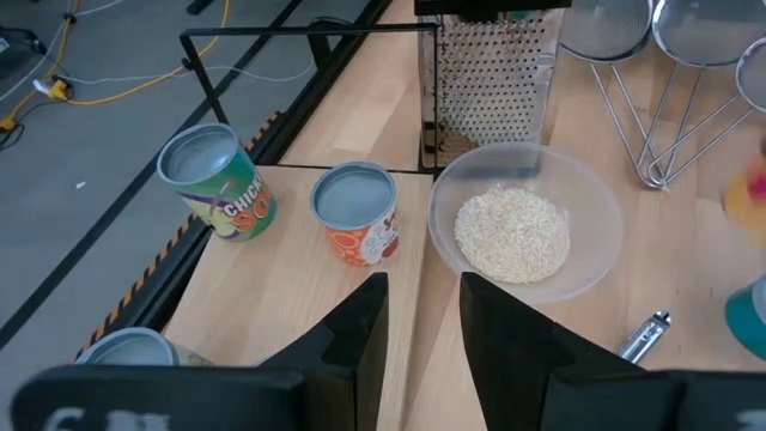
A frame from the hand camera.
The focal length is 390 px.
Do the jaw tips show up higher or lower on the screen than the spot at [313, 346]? In the photo, the jaw tips appear higher than the spot at [313, 346].
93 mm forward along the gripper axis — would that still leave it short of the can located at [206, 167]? Yes
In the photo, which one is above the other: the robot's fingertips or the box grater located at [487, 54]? The box grater located at [487, 54] appears above the robot's fingertips in the photo.
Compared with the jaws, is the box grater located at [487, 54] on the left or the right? Should be right.
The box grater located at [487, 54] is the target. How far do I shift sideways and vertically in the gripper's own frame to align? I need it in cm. The gripper should go 6.9 cm to the right and 7.4 cm up.
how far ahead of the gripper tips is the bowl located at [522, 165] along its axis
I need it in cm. Around 27.7 cm to go.
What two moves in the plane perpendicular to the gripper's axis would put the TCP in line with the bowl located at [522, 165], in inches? The sideways and vertical offset from the gripper's axis to the bowl located at [522, 165] is 4.8 in to the right and 1.0 in down.
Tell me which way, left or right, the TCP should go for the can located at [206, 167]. Left.
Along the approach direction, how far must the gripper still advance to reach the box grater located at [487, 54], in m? 0.235 m forward.
